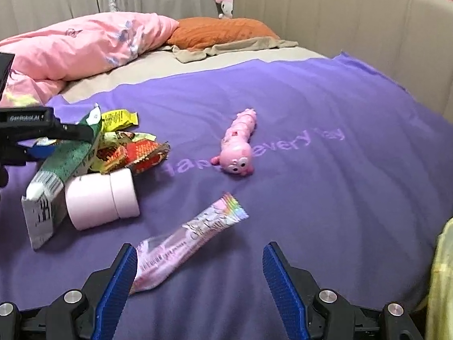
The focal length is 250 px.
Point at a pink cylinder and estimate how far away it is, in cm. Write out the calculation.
Location: (103, 201)
Opposite edges: (94, 173), (107, 223)
Apparent span = √((107 - 94)² + (223 - 173)²) = 52 px
True span ≈ 4.8 cm
Depth = focal length × true span / apparent span = 250 × 4.8 / 52 = 23.1 cm
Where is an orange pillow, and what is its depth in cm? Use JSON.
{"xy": [219, 30], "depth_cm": 73.6}
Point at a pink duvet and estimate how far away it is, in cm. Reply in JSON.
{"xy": [59, 52], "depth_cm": 53.1}
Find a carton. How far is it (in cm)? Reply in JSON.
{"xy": [59, 177], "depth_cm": 19.6}
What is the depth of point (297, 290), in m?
0.080
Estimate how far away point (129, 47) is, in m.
0.719
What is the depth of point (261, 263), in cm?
18.4
